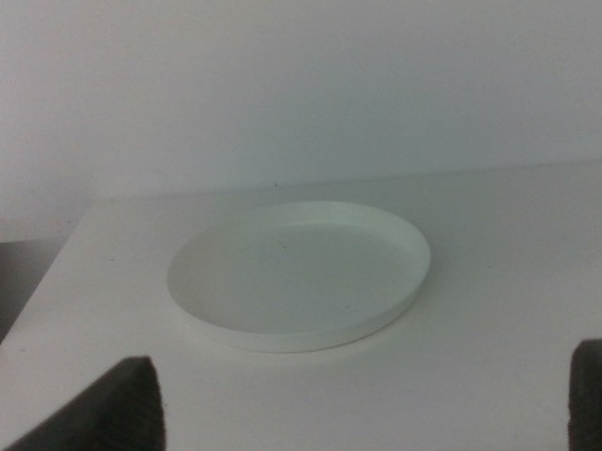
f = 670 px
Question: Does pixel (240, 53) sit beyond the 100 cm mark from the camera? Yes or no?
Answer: no

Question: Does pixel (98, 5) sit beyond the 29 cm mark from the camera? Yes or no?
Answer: yes

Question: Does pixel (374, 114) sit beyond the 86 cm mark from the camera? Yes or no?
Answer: no

